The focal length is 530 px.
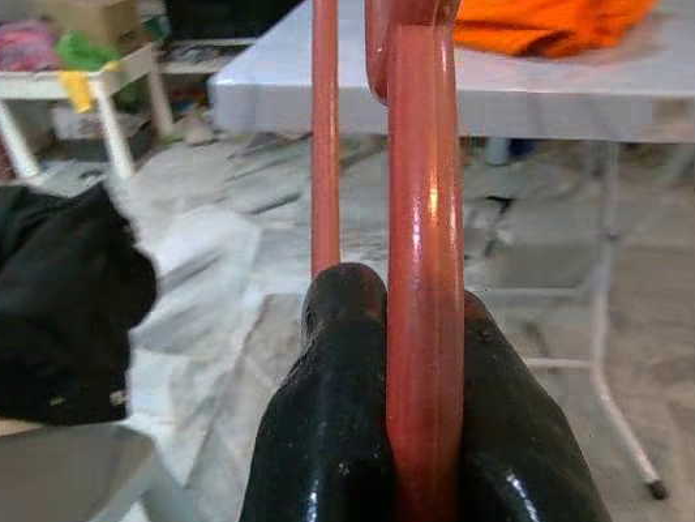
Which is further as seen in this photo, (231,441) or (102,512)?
(231,441)

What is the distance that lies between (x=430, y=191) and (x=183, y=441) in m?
1.073

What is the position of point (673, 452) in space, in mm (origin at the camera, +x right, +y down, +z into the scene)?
(592, 347, 943)

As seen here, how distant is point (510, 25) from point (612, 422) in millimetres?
742

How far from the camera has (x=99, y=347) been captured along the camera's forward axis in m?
0.502

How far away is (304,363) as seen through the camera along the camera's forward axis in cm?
7.0

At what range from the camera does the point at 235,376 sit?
116.2 cm

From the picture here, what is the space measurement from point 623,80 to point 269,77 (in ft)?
0.972

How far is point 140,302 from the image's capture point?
595 millimetres

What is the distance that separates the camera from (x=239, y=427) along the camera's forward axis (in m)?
1.052

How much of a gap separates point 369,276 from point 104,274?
19.30 inches

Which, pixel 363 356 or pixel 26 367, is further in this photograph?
pixel 26 367

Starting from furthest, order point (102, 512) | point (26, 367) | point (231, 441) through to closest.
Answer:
1. point (231, 441)
2. point (102, 512)
3. point (26, 367)

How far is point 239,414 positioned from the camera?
1.079m

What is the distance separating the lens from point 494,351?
0.070m

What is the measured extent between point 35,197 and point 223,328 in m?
0.789

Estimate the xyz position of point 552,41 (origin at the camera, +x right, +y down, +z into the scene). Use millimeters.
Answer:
(193, -207, 498)

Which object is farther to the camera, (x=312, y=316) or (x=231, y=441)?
(x=231, y=441)

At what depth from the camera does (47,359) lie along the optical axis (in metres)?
0.441

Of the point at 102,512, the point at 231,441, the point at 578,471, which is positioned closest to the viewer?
the point at 578,471

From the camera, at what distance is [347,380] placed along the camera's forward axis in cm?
6.3

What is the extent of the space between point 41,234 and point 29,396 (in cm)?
13.7

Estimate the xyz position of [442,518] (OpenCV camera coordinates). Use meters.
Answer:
(0.011, 0.028, 0.058)
